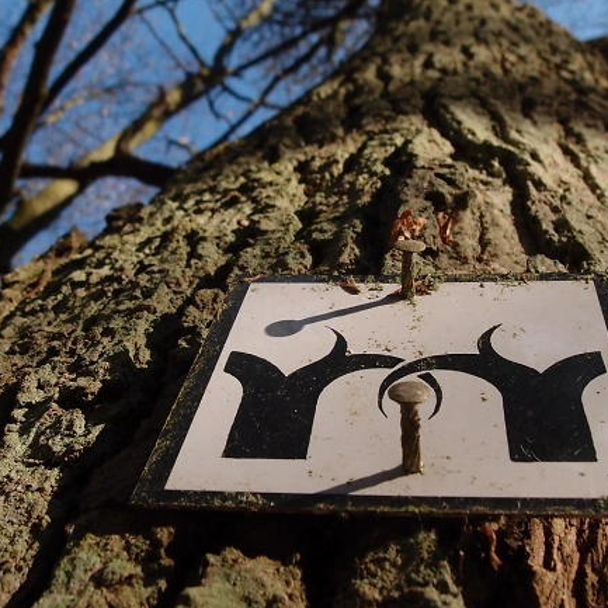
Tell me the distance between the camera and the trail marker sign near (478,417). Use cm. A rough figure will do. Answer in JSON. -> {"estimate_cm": 20}
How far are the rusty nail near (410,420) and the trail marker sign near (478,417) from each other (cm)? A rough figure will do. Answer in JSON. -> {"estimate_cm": 2}
